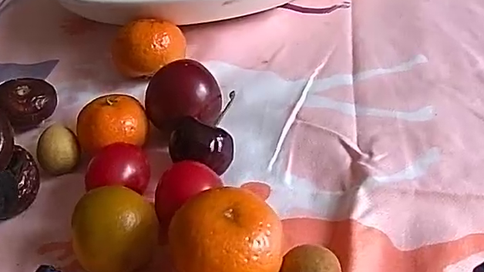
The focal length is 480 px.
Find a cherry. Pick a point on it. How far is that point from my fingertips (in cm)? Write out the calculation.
Where the fingertips would meet: pixel (275, 263), depth ~ 12.9 cm
Cherry: pixel (200, 145), depth ~ 21.1 cm
Forward = object depth - fingertip depth = 21.1 - 12.9 = 8.2 cm
Right of the fingertips ~ -3.3 cm
Down from the fingertips ~ -3.1 cm
Distance = sqrt(forward**2 + right**2 + down**2) = sqrt(8.2**2 + (-3.3)**2 + (-3.1)**2) = 9.4 cm
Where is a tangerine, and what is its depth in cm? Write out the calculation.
Pixel: (225, 242)
Edges: (171, 262), (282, 225)
Size in the image = sqrt((282 - 171)**2 + (262 - 225)**2) = 117 px
Physical size ~ 4.0 cm
Distance from the camera = focal length * physical size / size in the image = 480 * 4.0 / 117 = 16.4 cm
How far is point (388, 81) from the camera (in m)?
0.272
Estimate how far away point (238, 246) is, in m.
0.150
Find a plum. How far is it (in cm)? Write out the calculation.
Pixel: (182, 95)
Edges: (144, 101), (220, 88)
Size in the image = sqrt((220 - 144)**2 + (101 - 88)**2) = 77 px
Physical size ~ 4.0 cm
Distance from the camera = focal length * physical size / size in the image = 480 * 4.0 / 77 = 24.9 cm
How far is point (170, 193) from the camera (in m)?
0.186
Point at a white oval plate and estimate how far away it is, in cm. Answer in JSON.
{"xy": [200, 5], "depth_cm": 27.4}
